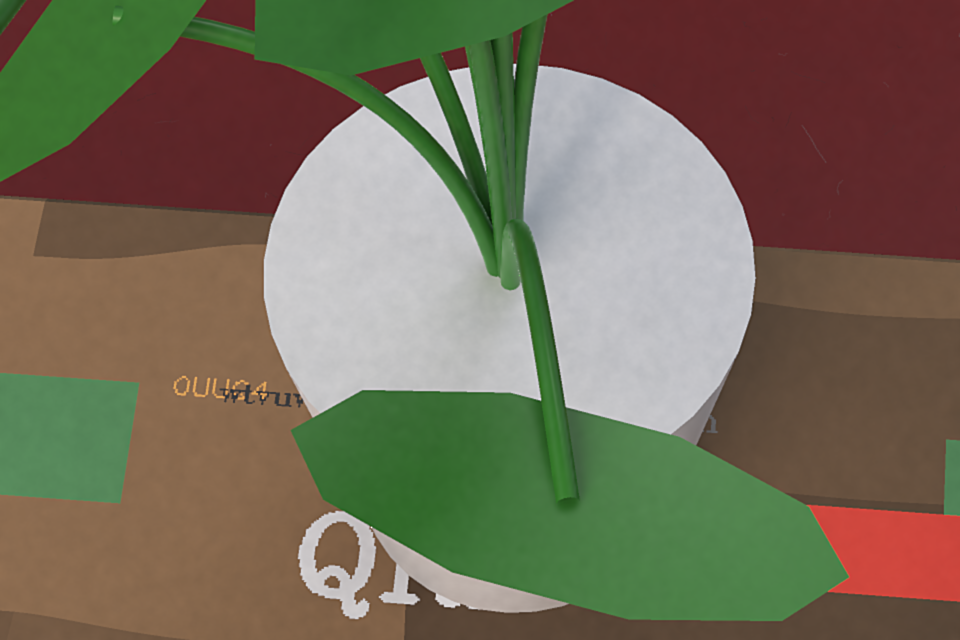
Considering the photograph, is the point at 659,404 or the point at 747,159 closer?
the point at 659,404

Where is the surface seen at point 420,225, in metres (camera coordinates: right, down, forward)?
(-0.012, -0.019, 0.708)

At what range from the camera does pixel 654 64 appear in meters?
1.828

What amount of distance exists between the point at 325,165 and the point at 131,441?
100 millimetres

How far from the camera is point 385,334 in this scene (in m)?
0.696

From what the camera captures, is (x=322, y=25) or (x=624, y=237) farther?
(x=624, y=237)

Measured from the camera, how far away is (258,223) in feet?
2.658

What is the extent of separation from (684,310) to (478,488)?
0.404ft

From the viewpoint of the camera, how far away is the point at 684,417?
0.686 metres

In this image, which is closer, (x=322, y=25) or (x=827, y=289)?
(x=322, y=25)

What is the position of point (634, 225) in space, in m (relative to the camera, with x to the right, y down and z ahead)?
(0.030, -0.019, 0.707)

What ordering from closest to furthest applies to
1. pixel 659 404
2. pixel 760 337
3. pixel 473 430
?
pixel 473 430, pixel 659 404, pixel 760 337

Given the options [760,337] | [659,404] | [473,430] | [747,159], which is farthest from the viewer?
[747,159]

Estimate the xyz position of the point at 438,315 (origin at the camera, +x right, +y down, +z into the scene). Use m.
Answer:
(-0.008, -0.001, 0.698)

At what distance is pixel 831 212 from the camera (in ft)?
5.847

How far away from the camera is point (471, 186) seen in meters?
0.679

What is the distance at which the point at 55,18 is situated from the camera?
65.9 cm

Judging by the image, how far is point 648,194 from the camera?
2.330ft

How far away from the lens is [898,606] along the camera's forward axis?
2.493 ft

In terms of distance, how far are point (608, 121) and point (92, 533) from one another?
14.8 centimetres

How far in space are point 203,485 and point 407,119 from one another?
0.482 feet

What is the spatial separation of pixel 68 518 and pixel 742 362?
15.1 centimetres

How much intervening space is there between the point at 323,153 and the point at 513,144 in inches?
2.76
